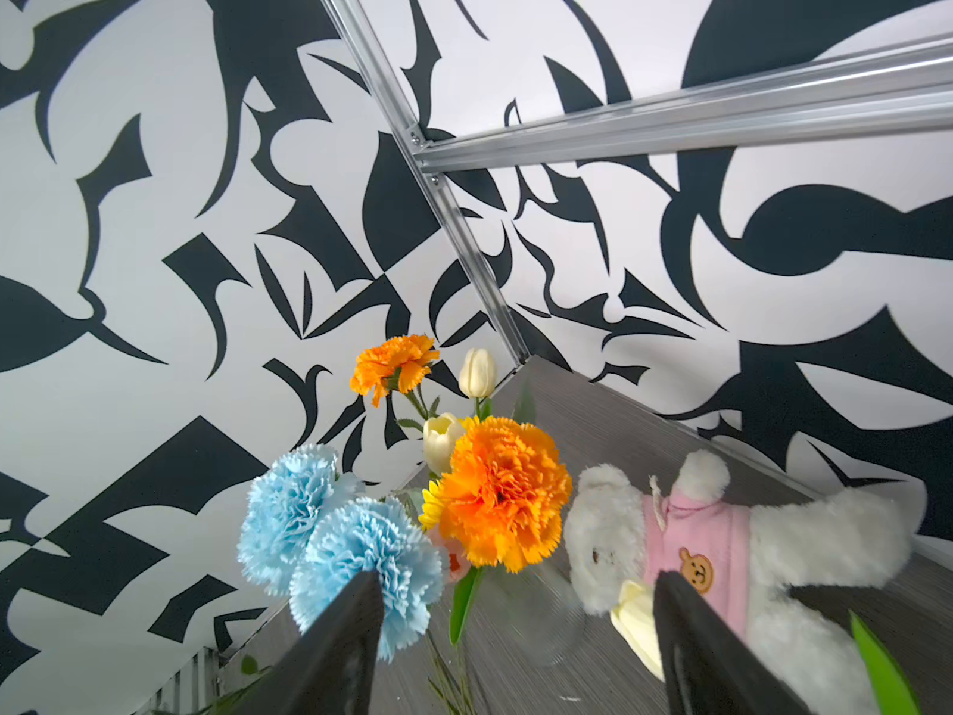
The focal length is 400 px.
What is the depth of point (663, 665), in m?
0.088
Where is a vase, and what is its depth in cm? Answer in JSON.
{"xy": [541, 634], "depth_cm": 41.9}
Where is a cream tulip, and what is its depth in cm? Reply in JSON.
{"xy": [477, 373], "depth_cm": 36.1}
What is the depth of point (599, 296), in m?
0.559
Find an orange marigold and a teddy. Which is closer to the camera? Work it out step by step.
Orange marigold: pixel (493, 504), depth ≈ 20.7 cm
Teddy: pixel (743, 552), depth ≈ 36.4 cm
Comparison: 20.7 < 36.4
Answer: orange marigold
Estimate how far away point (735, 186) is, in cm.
32.7
